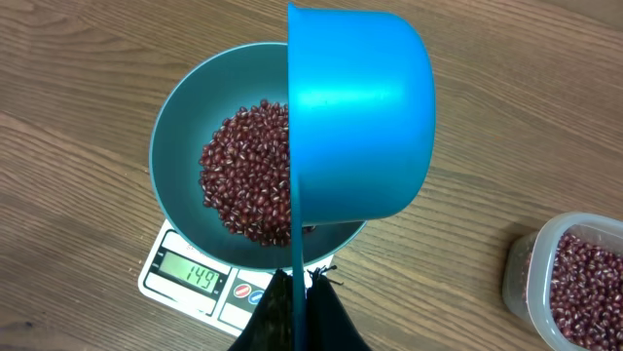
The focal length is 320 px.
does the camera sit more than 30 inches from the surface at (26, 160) No.
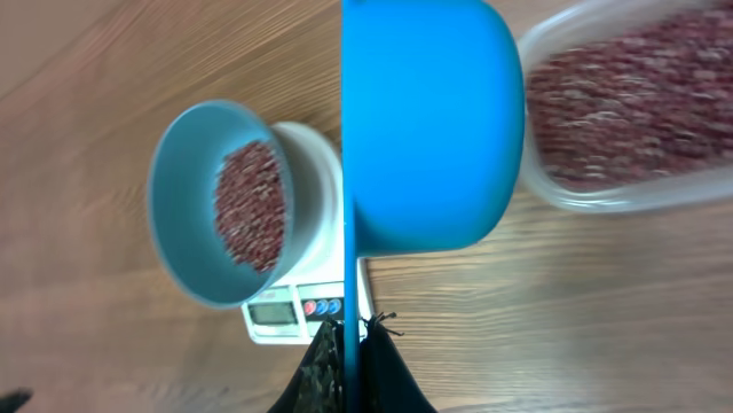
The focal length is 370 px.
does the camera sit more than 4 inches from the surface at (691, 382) Yes.
